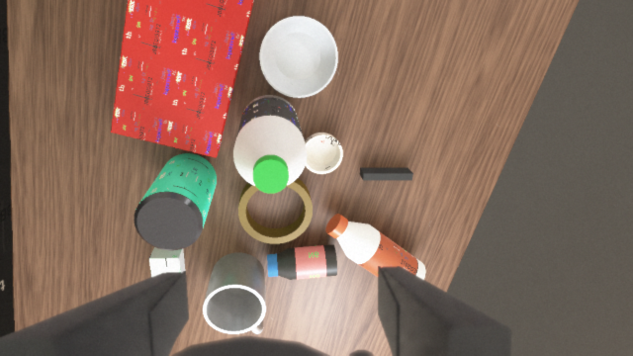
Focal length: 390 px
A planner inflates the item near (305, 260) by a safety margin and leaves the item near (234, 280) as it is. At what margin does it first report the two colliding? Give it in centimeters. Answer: 0.7 cm.
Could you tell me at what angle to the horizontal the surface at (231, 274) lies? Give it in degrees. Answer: 89 degrees.
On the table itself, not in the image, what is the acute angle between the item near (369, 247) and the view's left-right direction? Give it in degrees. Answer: 40 degrees.
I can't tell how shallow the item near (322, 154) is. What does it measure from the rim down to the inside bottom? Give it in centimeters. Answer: 1.8 cm.
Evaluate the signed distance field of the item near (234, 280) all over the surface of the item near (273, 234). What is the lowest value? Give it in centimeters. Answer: 3.8 cm.
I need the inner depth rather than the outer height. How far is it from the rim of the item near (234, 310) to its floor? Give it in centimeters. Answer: 6.8 cm.
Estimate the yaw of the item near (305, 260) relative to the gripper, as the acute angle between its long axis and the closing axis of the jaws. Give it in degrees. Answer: 0 degrees.
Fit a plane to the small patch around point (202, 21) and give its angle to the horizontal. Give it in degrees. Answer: 0 degrees.
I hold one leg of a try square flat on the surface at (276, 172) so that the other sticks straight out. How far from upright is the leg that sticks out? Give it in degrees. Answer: 0 degrees.
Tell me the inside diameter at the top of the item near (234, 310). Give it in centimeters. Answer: 7.0 cm.
